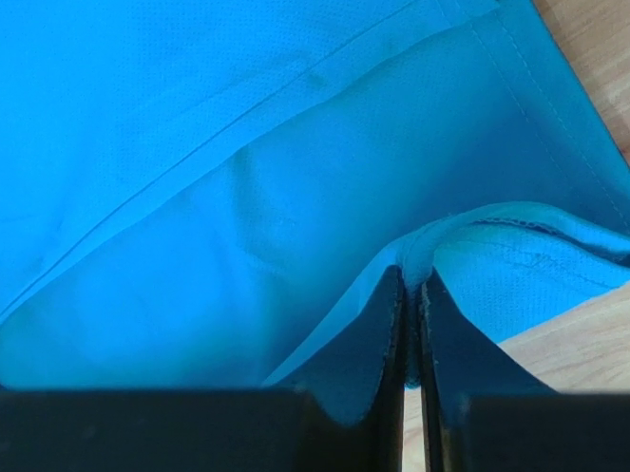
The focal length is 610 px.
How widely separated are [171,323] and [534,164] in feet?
0.61

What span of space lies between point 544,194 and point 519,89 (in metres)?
0.04

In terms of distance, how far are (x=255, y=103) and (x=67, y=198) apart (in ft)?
0.37

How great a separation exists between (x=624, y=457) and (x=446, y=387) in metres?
0.05

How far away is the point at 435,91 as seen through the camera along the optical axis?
18.4 centimetres

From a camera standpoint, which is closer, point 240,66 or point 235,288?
point 240,66

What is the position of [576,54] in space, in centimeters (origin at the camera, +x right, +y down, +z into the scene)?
(7.3, -5.1, 16.0)

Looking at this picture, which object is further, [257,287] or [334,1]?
[257,287]

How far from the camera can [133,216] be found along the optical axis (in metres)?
0.27

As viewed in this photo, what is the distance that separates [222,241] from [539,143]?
0.13 m

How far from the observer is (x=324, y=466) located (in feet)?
0.14

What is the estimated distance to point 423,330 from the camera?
4.03 inches

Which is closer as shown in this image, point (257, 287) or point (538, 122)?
point (538, 122)

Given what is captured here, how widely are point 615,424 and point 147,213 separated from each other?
24.9cm

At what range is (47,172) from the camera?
0.920ft

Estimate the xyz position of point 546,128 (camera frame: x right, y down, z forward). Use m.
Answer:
(0.070, -0.032, 0.174)

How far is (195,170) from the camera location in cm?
24.1

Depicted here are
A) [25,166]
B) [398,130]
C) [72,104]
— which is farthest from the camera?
[25,166]

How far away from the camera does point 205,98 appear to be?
0.733ft

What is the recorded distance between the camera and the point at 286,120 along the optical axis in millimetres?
213

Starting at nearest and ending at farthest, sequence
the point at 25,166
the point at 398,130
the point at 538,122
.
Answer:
the point at 538,122, the point at 398,130, the point at 25,166

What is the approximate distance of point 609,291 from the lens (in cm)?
18.8

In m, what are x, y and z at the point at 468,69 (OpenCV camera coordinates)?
(0.046, -0.050, 0.176)
